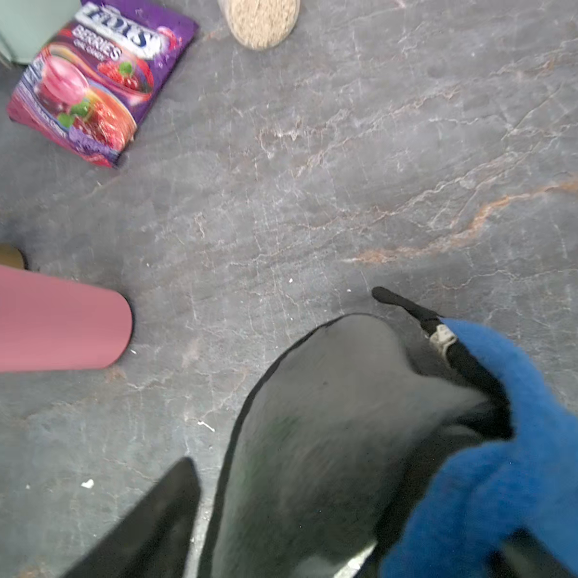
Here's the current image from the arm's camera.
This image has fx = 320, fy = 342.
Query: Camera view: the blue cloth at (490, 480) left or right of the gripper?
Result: right
